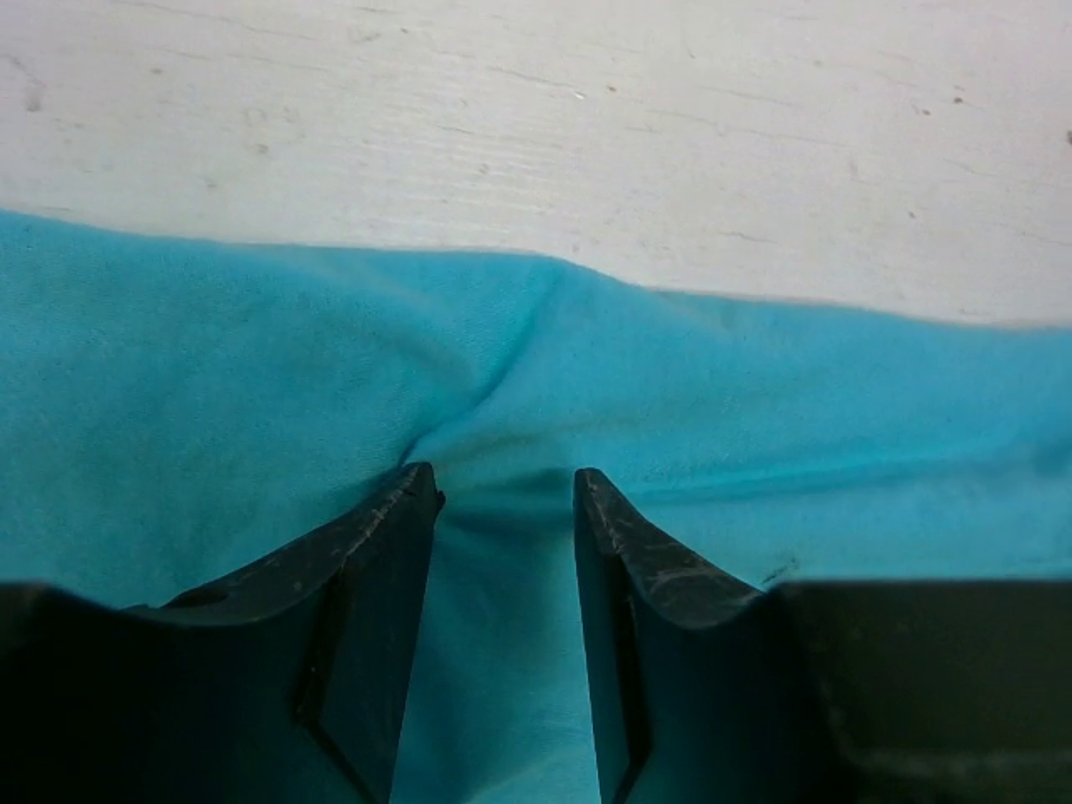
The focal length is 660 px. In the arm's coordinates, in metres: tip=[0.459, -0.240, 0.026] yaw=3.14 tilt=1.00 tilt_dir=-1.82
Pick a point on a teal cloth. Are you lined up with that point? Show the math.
Teal cloth: at (206, 397)
Going straight down, the gripper lands at: (492, 481)
Offset right in the image ≈ -0.062 m
Offset up in the image ≈ 0.018 m
Image right, in the arm's axes = (cos(yaw), sin(yaw)) = (cos(3.14), sin(3.14)) = (-1.000, 0.002)
Image up, in the arm's axes = (-sin(yaw), cos(yaw)) = (-0.002, -1.000)
Move = offset right × image right + offset up × image up = -0.062 × (-1.000, 0.002) + 0.018 × (-0.002, -1.000) = (0.062, -0.018) m
Target = tip + move = (0.459, -0.240) + (0.062, -0.018) = (0.521, -0.258) m
Length of the move = √(0.062² + (-0.018)²) = 0.065 m
Lined up (within 0.02 m)? 0.065 ≥ 0.02, so no
